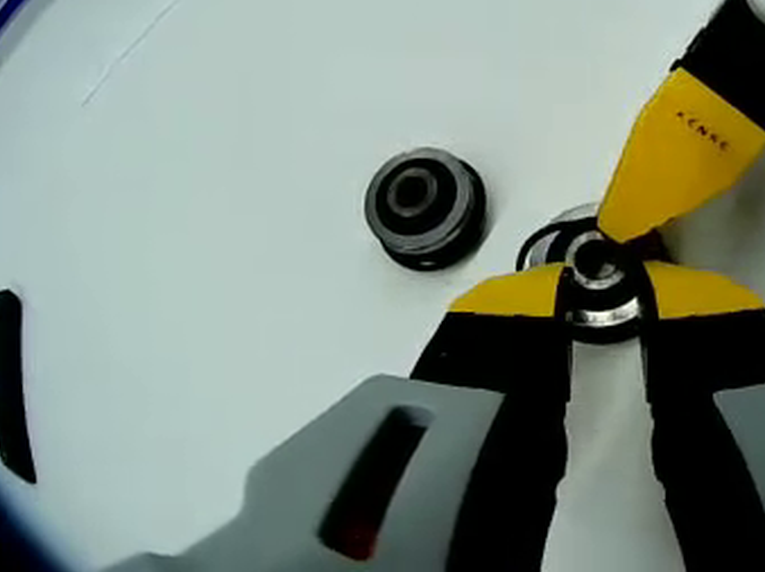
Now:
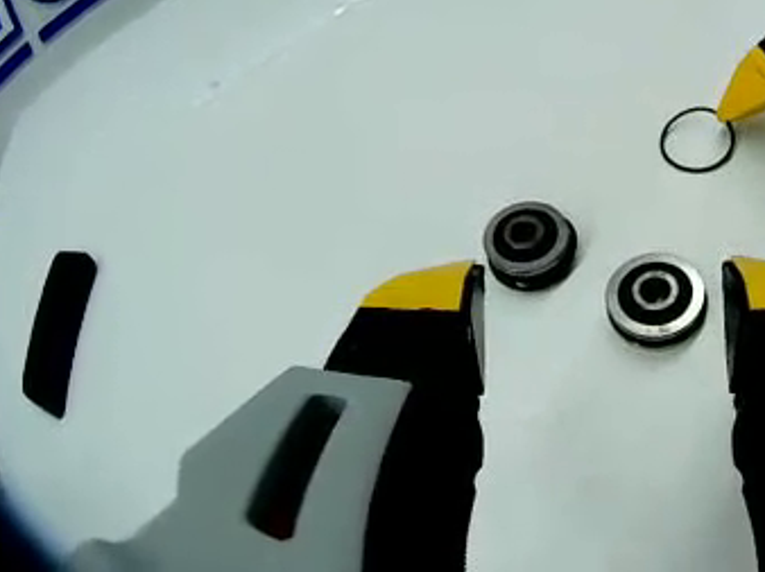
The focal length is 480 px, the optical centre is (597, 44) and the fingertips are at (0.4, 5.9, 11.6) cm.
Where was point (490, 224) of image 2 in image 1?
[372, 185]
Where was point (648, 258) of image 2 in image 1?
[578, 217]
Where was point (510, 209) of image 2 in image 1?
[397, 160]
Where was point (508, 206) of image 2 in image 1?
[395, 157]
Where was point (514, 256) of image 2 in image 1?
[403, 227]
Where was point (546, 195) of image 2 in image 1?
[443, 141]
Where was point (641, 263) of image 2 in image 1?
[570, 225]
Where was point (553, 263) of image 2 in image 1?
[454, 232]
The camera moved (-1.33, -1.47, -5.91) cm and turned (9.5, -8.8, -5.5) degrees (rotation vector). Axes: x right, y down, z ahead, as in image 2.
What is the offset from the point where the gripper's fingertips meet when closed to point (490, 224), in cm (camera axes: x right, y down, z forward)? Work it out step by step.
In image 1: (372, 185)
Lens distortion: too large to triangulate
Estimated depth ≈ 22.1 cm
Right of the camera ≈ -5.3 cm
Down from the camera ≈ 8.9 cm
From the fingertips = (right, down, depth) - fingertips = (-5.3, 8.9, 22.1) - (0.4, 5.9, 11.6) = (-5.7, 3.0, 10.5) cm
Is that point where the fingertips would close? no
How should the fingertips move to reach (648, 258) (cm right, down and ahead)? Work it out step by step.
In image 1: (578, 217)
Lens distortion: too large to triangulate
Estimated depth ≈ 19.6 cm
Right of the camera ≈ 2.3 cm
Down from the camera ≈ 9.5 cm
From the fingertips = (right, down, depth) - fingertips = (2.3, 9.5, 19.6) - (0.4, 5.9, 11.6) = (1.9, 3.6, 8.0) cm
Is that point where the fingertips would close? no
